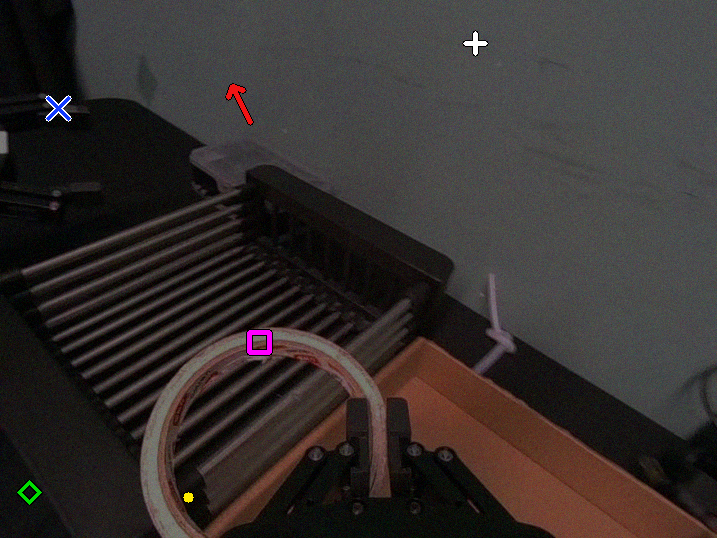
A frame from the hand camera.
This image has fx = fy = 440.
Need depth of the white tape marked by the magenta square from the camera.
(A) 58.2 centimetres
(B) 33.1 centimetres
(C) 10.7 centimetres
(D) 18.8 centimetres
D
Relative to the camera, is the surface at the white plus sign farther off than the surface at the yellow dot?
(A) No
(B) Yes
B
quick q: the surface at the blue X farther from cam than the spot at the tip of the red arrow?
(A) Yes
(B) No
B
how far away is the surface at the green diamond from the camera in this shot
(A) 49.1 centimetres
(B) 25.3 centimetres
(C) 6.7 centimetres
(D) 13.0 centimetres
B
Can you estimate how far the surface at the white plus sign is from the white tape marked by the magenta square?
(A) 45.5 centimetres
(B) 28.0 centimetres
B
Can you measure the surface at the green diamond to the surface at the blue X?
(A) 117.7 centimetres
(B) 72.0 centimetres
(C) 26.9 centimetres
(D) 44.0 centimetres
C
